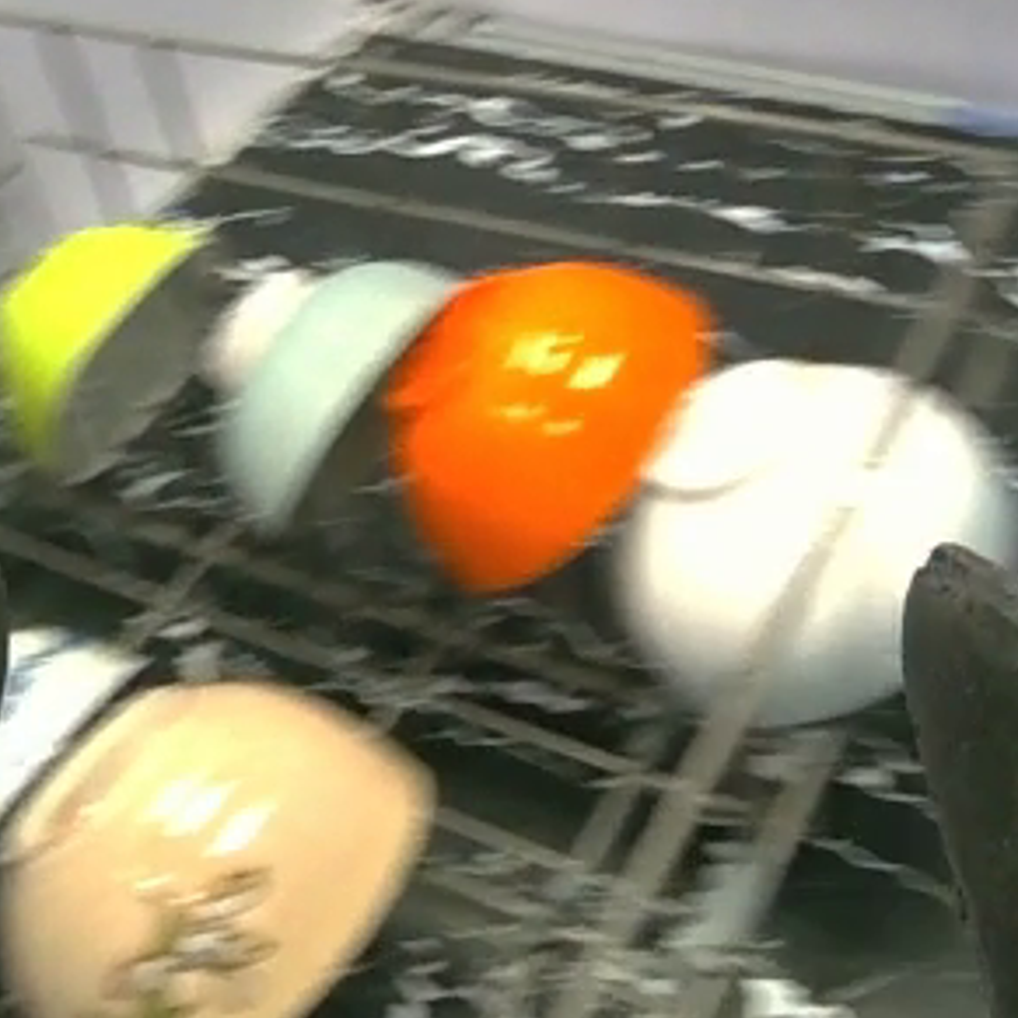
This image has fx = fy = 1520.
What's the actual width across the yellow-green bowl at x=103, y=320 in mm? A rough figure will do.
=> Approx. 97 mm
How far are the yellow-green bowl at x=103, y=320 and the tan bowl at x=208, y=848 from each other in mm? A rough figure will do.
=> Approx. 247 mm
